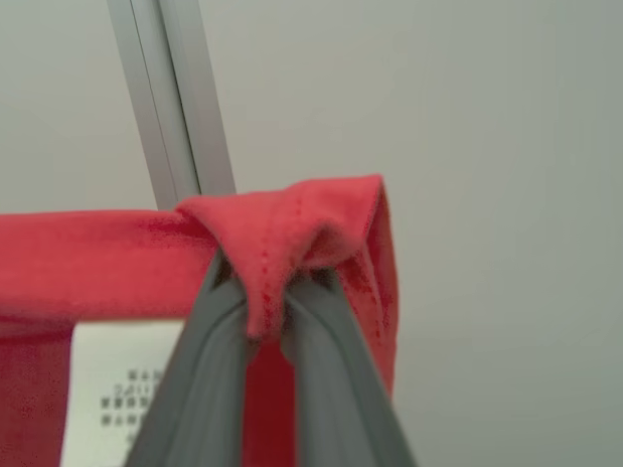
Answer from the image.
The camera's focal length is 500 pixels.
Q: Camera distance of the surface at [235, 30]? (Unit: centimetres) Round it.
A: 37 cm
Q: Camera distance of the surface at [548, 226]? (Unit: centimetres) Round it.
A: 40 cm
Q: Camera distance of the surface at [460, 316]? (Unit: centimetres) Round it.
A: 43 cm
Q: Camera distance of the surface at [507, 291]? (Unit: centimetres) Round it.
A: 42 cm
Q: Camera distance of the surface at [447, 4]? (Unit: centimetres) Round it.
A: 35 cm
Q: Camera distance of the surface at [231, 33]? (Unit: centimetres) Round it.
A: 37 cm
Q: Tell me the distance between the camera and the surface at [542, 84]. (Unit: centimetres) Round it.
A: 36 cm
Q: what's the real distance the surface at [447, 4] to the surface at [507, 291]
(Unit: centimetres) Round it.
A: 23 cm
